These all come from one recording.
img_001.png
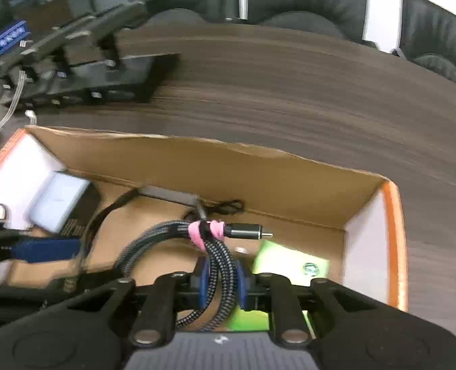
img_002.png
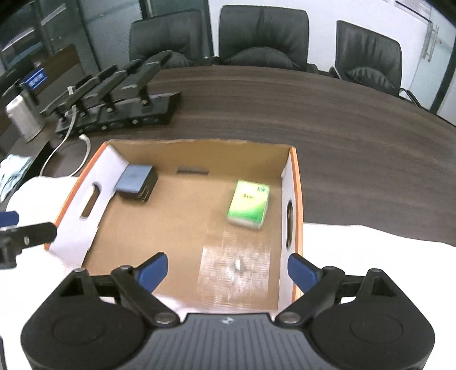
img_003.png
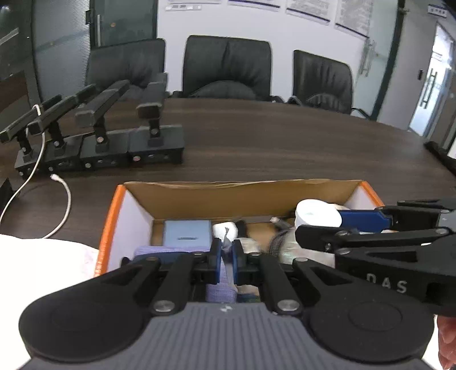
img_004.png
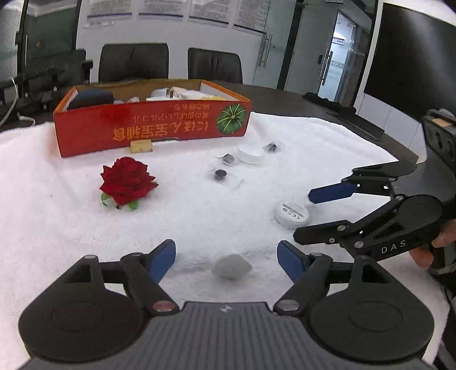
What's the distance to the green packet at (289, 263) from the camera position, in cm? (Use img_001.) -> 15.3
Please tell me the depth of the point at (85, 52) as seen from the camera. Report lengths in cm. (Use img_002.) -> 210.8
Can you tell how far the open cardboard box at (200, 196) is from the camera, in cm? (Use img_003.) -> 24.9
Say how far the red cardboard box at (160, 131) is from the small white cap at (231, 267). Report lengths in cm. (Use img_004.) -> 22.6
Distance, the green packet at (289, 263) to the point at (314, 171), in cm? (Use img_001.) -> 6.1
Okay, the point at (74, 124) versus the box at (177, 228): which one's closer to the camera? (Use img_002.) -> box at (177, 228)
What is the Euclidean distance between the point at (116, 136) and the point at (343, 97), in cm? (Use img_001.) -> 29.2
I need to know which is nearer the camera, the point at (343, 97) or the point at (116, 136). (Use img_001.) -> point at (116, 136)
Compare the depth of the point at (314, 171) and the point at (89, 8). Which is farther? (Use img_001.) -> point at (89, 8)
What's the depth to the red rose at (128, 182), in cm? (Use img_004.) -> 18.7
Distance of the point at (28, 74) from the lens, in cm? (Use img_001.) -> 30.5
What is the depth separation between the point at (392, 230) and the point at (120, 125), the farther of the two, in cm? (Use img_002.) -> 16.7
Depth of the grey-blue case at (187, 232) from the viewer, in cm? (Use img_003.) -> 22.9
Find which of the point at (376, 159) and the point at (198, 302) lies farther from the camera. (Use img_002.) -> point at (376, 159)
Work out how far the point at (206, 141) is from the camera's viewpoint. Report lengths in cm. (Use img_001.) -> 15.2
